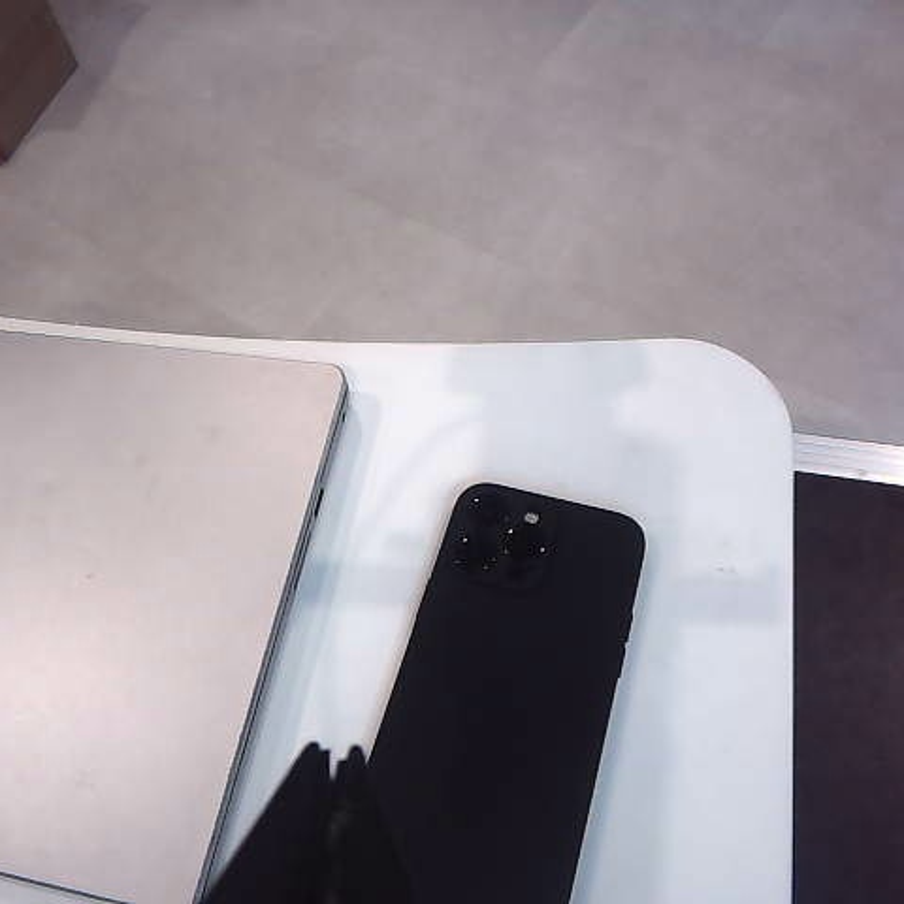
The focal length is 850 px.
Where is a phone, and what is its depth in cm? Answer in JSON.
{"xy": [484, 761], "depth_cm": 30.7}
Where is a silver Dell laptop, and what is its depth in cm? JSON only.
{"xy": [57, 526], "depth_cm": 36.8}
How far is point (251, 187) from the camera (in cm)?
147.2
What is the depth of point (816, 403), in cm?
113.2
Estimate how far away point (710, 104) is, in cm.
143.4
